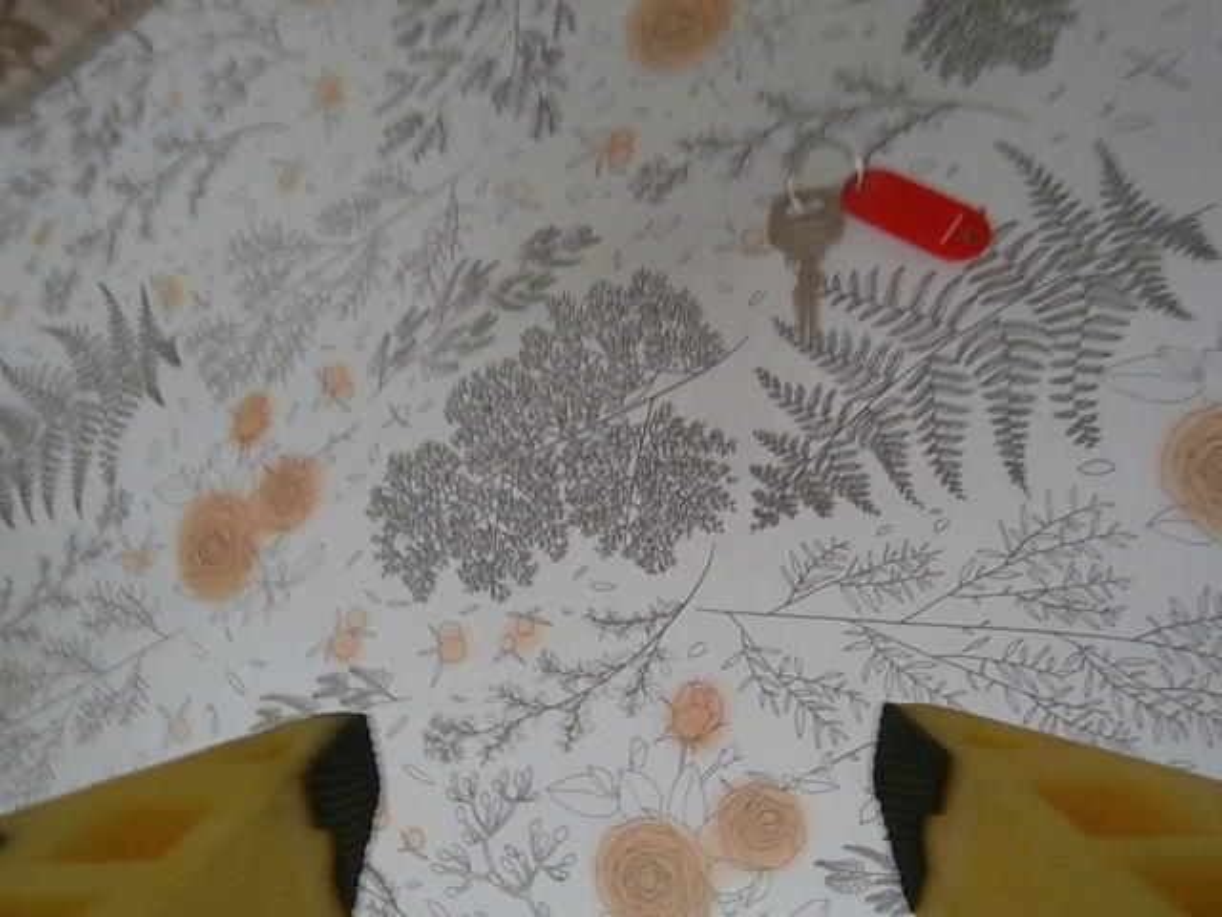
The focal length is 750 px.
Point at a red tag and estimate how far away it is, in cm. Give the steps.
Position in the image: (917, 214)
Endpoints: (847, 184), (987, 245)
Size in pixels = √((987 - 847)² + (245 - 184)²) = 153 px
Actual size ≈ 4.9 cm
Depth = focal length · actual size / size in pixels = 750 · 4.9 / 153 = 24.0 cm
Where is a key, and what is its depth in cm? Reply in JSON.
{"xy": [806, 237], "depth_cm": 25.3}
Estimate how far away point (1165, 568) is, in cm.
21.0
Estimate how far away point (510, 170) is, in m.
0.293
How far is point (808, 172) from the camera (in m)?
0.256
